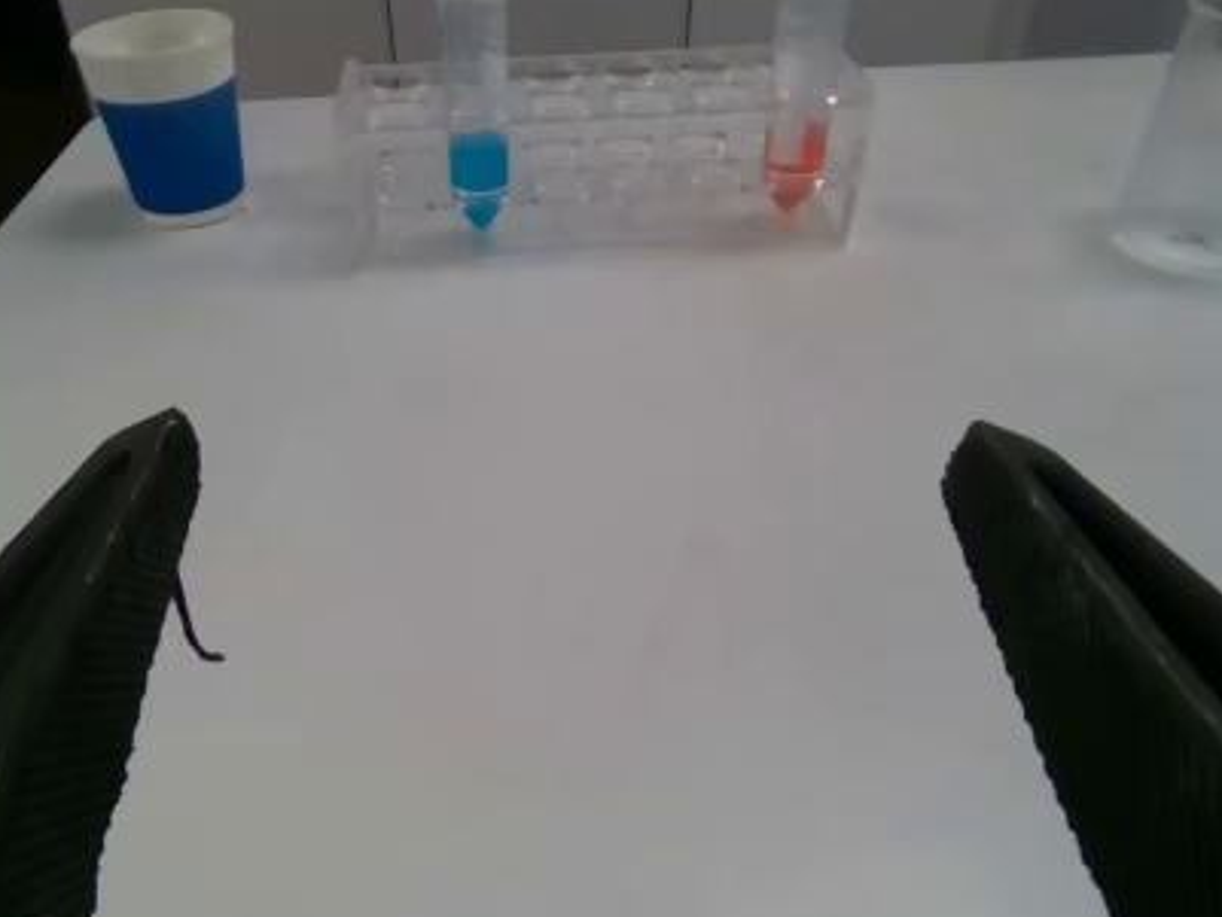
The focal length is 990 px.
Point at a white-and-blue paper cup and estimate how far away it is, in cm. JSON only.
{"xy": [153, 56], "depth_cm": 45.1}
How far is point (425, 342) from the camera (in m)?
0.420
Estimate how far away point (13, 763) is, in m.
0.072
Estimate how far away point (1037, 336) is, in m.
0.402
